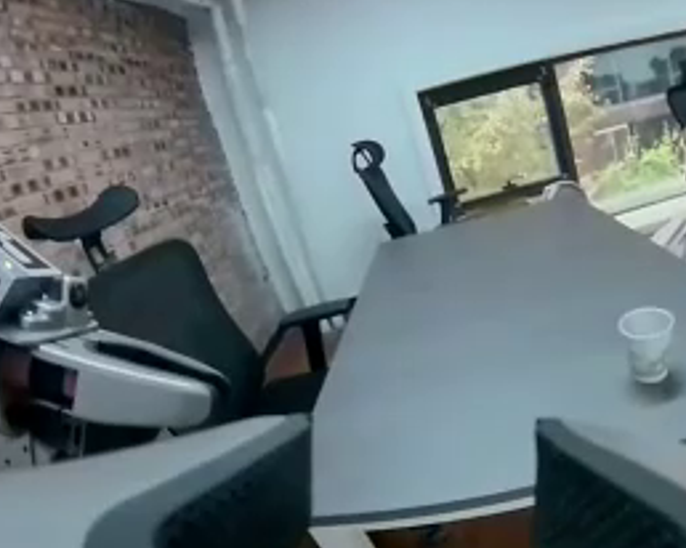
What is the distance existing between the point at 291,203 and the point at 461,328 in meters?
1.831

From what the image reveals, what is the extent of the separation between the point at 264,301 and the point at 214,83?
4.889 ft

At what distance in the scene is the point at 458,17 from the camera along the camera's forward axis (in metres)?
2.064

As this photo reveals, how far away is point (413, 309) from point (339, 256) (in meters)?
1.775

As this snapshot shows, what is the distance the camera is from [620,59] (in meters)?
2.079

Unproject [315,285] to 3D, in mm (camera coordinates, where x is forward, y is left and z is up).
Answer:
(2659, 183, -79)

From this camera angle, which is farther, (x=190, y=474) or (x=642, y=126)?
(x=642, y=126)

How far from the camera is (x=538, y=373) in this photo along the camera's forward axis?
0.583 m

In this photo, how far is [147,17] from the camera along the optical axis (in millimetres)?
2011

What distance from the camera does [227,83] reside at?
246.9cm

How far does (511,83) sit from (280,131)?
5.101ft

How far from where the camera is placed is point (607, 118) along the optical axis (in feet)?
7.395

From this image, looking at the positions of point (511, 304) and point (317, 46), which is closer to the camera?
point (511, 304)

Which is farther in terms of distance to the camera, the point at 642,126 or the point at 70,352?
the point at 642,126

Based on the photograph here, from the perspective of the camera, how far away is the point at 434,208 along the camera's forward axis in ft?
8.254

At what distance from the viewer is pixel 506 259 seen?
1029 millimetres

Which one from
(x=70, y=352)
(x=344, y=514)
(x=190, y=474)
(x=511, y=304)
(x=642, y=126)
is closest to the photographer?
(x=190, y=474)

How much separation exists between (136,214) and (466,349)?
164.5 cm

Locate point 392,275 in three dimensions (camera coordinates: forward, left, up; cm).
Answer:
(123.2, -15.0, -0.6)

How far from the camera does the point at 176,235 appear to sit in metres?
2.050

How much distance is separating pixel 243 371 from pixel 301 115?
1.754 meters

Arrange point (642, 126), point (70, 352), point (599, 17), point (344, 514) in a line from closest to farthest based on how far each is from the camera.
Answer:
point (70, 352), point (344, 514), point (599, 17), point (642, 126)

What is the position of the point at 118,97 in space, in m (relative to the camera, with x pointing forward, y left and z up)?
(1.765, 1.118, 0.813)
